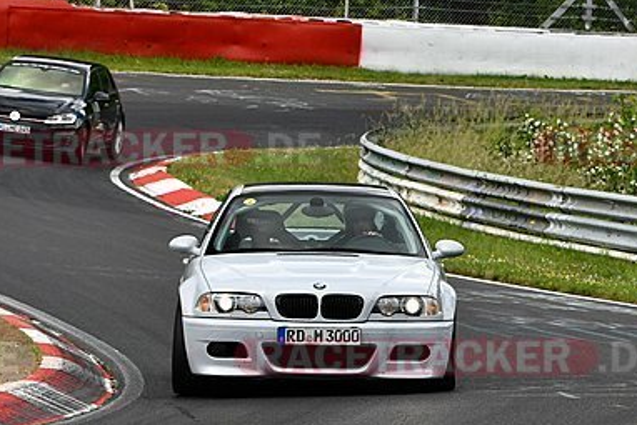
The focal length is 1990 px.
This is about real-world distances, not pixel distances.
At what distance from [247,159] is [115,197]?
167 inches

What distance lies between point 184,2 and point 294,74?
343 centimetres

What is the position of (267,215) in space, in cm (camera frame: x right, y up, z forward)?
(-34, -2, 1330)

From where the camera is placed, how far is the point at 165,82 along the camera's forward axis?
116 feet

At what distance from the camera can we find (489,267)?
19.9 metres

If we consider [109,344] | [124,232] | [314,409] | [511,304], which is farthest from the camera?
[124,232]

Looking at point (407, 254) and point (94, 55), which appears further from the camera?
point (94, 55)

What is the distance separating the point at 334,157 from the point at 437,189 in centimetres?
478

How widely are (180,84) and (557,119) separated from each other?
10.3m

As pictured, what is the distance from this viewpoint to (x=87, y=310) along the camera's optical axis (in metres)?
15.7

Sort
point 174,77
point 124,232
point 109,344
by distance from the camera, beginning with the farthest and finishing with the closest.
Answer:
point 174,77
point 124,232
point 109,344

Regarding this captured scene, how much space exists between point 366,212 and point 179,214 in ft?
31.8

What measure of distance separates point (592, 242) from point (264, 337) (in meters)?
10.2

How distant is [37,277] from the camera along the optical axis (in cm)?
1743

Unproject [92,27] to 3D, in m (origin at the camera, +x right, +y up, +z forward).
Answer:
(-4.22, 3.46, 37.53)

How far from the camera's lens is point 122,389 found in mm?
12382

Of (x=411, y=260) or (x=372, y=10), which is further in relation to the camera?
(x=372, y=10)

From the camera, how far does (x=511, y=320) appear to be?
1615 centimetres

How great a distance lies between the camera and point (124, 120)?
28300mm

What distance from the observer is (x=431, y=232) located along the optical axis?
22656mm

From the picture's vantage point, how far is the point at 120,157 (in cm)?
2752

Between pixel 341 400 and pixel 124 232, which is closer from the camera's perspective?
pixel 341 400

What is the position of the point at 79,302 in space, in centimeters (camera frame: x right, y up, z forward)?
(-192, -72, 1614)
